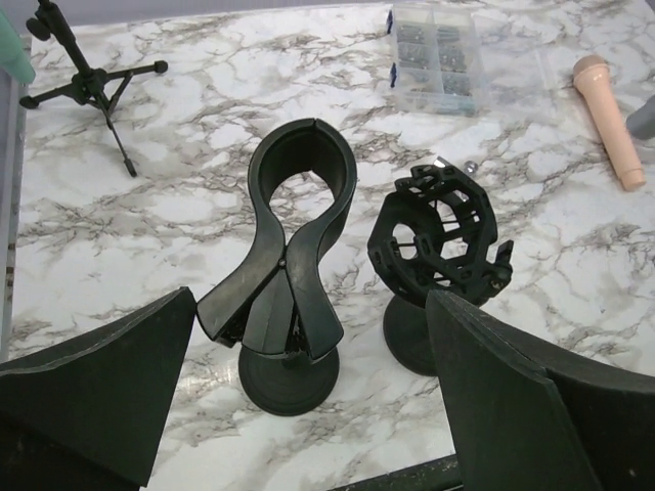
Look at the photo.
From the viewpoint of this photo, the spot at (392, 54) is 654 mm away.
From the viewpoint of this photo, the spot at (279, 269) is 159 mm away.
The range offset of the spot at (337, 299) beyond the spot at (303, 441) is 65 mm.
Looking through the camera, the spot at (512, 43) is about 695 mm away.
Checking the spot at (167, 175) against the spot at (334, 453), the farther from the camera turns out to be the spot at (167, 175).
